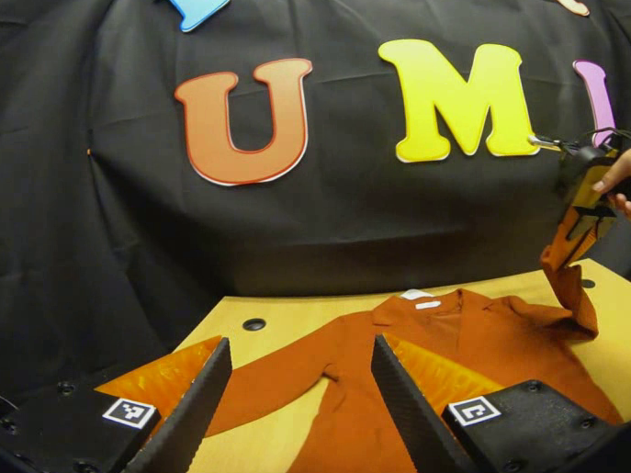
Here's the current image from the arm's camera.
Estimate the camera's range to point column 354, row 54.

46.5 centimetres

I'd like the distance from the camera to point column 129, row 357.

62.2 centimetres

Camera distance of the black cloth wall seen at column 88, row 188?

55.4 centimetres

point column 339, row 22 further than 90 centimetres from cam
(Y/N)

N

